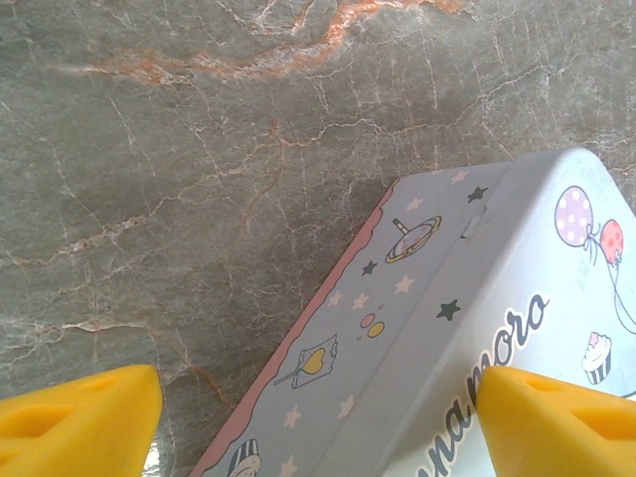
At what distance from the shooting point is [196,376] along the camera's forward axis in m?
0.140

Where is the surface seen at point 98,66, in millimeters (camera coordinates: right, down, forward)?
(-67, -54, 120)

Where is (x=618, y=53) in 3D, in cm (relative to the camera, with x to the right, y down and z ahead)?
(18.3, -11.2, 23.2)

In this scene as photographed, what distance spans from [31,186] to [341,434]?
0.112m

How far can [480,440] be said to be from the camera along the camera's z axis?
0.304ft

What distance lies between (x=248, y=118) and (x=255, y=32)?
0.102ft

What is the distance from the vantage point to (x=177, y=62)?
0.130 metres

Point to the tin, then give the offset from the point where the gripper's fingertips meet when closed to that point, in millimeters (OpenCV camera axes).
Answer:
(477, 278), offset (39, -25, 2)

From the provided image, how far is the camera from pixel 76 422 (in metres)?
0.064

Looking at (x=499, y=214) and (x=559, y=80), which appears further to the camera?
(x=559, y=80)

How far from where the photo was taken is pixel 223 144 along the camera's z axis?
0.453 feet

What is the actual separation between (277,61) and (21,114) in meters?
0.084

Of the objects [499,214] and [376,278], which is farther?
[376,278]

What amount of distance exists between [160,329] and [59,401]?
0.062 meters

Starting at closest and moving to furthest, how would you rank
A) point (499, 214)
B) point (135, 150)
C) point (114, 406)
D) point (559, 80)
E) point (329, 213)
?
point (114, 406) → point (499, 214) → point (135, 150) → point (329, 213) → point (559, 80)

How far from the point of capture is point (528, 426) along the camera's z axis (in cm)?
7.3

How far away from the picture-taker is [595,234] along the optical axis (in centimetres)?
10.9

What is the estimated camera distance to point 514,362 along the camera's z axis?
0.325 feet
